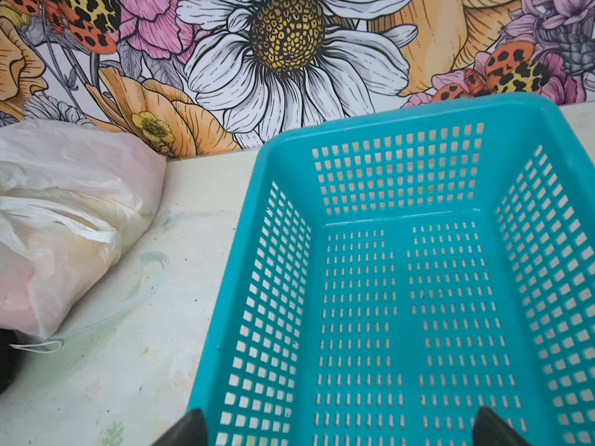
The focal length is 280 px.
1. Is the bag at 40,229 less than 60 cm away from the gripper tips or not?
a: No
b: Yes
b: Yes
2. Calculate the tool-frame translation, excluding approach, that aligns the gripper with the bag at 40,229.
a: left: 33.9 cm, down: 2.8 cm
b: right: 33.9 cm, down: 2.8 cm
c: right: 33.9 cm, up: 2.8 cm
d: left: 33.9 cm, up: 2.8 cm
a: left: 33.9 cm, down: 2.8 cm
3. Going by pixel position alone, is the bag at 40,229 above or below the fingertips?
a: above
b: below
a: above
